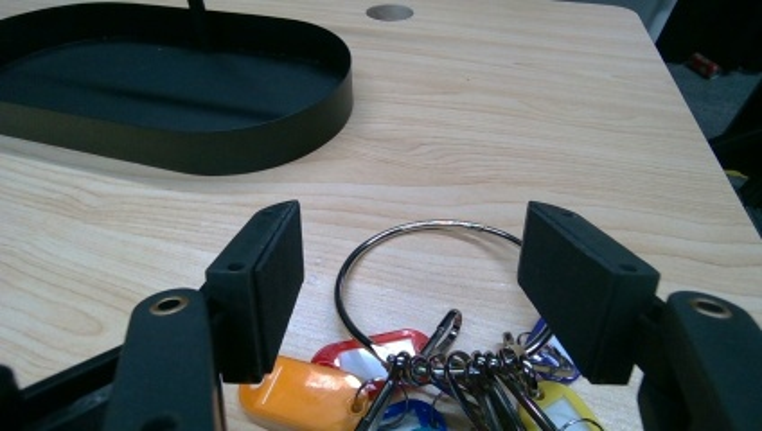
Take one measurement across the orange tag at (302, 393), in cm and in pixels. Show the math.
Actual size ≈ 4.5 cm
Edge pixels: (239, 389), (367, 398)
Apparent size = √((367 − 239)² + (398 − 389)²) = 128 px
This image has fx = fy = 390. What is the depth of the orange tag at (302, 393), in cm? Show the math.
Distance = focal length × actual size ÷ apparent size = 390 × 4.5 ÷ 128 = 13.7 cm
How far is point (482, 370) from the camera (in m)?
0.121
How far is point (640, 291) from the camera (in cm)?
7.0
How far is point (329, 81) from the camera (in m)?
0.290
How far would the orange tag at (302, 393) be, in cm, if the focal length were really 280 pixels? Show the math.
Distance = focal length × actual size ÷ apparent size = 280 × 4.5 ÷ 128 = 9.8 cm
